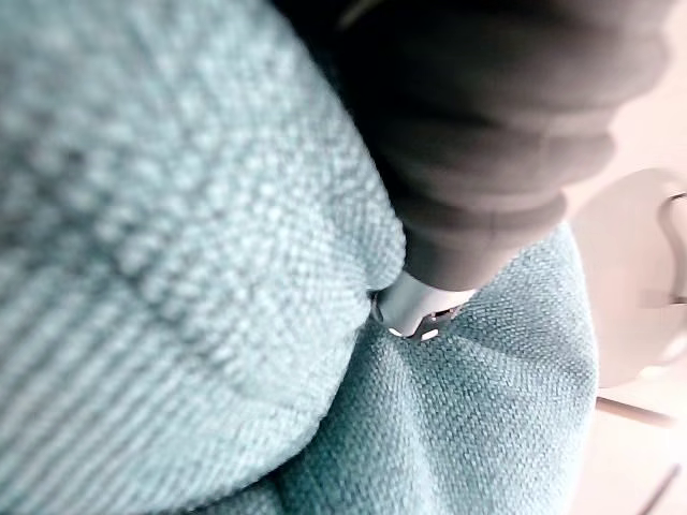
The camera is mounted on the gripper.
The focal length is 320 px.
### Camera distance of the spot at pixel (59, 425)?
The depth is 45 mm.

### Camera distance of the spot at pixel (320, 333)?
The depth is 70 mm.

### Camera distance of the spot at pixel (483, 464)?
The depth is 85 mm.

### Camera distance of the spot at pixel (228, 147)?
The depth is 48 mm.

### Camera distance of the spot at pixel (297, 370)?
The depth is 69 mm.

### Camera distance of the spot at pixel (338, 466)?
The depth is 73 mm.

